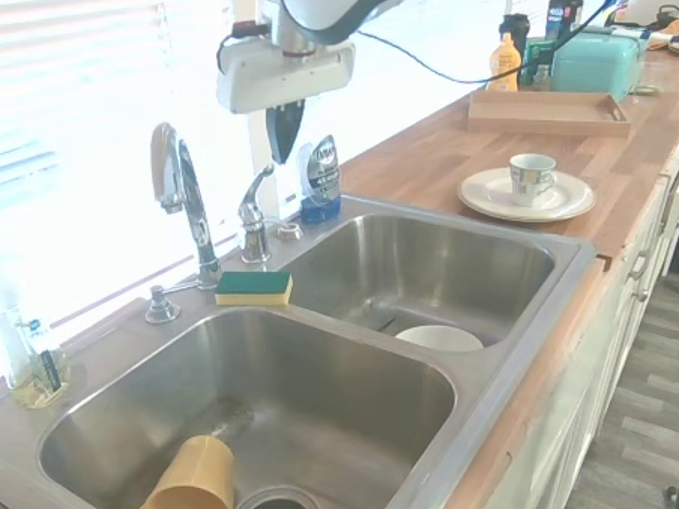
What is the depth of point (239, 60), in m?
0.67
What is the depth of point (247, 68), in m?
0.69
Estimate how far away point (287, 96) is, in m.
0.76
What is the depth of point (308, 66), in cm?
74.9
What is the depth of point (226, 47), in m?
0.67
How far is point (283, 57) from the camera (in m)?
0.71
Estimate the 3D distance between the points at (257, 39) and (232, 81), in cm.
5.8
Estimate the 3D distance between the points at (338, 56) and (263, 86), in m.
0.12
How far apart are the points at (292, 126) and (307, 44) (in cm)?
13.0
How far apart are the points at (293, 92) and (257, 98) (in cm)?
5.6
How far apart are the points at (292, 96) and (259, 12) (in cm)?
10.8
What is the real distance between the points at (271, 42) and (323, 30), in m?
0.15
